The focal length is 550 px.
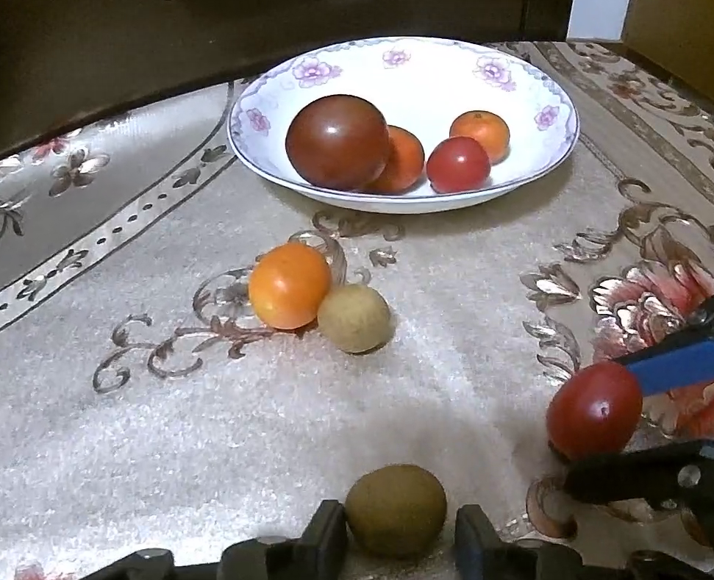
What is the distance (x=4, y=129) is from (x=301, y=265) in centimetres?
28.2

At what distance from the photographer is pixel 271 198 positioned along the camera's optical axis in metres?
0.276

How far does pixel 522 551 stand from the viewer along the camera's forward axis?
0.100 meters

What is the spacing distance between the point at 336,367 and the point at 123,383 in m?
0.085

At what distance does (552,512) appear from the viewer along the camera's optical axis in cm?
15.5

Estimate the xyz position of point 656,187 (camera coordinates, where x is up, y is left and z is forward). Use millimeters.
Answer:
(63, -164, 270)

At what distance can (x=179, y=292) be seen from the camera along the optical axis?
0.763 ft

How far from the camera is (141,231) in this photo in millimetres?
266

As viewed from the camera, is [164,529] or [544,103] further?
[544,103]

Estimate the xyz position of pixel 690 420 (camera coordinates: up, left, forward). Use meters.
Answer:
(-0.044, -0.124, 0.172)

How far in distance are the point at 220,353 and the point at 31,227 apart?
17.0cm

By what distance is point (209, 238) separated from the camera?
0.257 meters

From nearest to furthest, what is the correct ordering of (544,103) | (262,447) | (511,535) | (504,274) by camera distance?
1. (511,535)
2. (262,447)
3. (504,274)
4. (544,103)

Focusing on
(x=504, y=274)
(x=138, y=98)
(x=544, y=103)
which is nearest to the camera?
(x=504, y=274)

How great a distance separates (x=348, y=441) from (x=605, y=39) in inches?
39.04

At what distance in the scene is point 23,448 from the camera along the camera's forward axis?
0.179 meters

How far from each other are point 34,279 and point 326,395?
0.566 feet

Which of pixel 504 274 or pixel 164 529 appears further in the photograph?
pixel 504 274

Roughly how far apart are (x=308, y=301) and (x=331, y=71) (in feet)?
0.631

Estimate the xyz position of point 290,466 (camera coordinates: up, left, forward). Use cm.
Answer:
(-5.7, 2.3, 17.3)

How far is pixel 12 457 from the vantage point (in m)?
0.177

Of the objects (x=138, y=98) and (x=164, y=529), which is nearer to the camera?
(x=164, y=529)

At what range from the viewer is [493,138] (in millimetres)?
259
